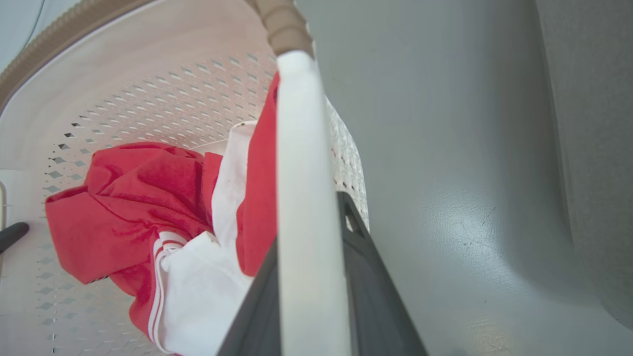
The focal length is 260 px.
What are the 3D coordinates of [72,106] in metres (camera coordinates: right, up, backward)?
(-0.170, 0.050, -0.169)

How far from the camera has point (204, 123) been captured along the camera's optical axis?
0.21 meters

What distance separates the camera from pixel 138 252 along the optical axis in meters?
0.18

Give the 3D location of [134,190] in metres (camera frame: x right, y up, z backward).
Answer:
(-0.135, -0.010, -0.185)

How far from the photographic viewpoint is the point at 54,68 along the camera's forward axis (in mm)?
139

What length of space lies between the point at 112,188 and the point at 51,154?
0.06m

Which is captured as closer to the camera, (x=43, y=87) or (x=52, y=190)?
(x=43, y=87)

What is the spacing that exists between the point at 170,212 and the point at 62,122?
0.10 meters

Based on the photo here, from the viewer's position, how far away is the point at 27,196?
0.19 metres

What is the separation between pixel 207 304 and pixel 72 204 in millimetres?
132

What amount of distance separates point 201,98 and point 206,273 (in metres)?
0.13

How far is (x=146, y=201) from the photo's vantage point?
189 mm

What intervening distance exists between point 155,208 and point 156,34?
11.7 cm

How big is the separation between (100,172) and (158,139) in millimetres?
50

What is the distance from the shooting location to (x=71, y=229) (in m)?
0.18

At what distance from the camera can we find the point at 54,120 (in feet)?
0.56

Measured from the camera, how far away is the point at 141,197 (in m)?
0.19

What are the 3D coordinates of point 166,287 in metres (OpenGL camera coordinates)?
(-0.101, -0.074, -0.168)

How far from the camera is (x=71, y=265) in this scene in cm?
18.4

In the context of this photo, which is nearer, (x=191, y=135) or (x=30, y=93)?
(x=30, y=93)
